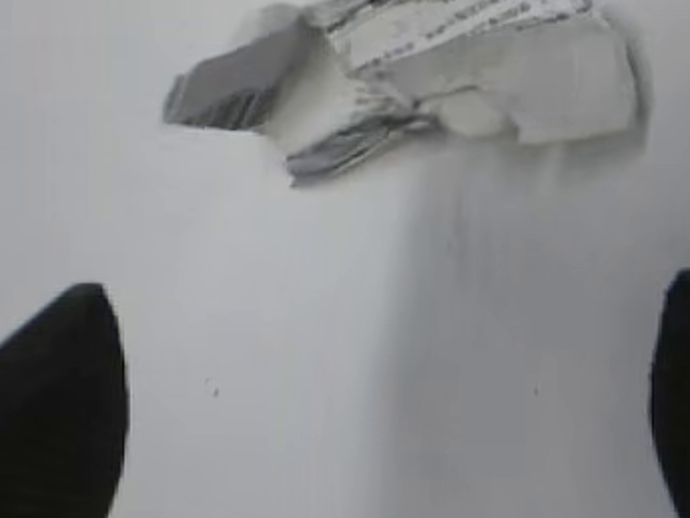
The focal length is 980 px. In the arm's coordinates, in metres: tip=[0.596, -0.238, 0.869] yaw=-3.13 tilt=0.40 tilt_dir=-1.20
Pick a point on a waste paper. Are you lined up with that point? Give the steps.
Waste paper: pixel (408, 67)
Going straight down, the gripper lands at: (443, 253)
Offset right in the image ≈ -0.008 m
Offset up in the image ≈ 0.038 m
Image right, in the arm's axes = (cos(yaw), sin(yaw)) = (cos(-3.13), sin(-3.13)) = (-1.000, -0.012)
Image up, in the arm's axes = (-sin(yaw), cos(yaw)) = (0.012, -1.000)
Move = offset right × image right + offset up × image up = -0.008 × (-1.000, -0.012) + 0.038 × (0.012, -1.000) = (0.008, -0.038) m
Target = tip + move = (0.596, -0.238) + (0.008, -0.038) = (0.604, -0.276) m
Distance to move = √(0.008² + (-0.038)²) = 0.039 m
Lined up (within 0.02 m)? 0.039 ≥ 0.02, so no
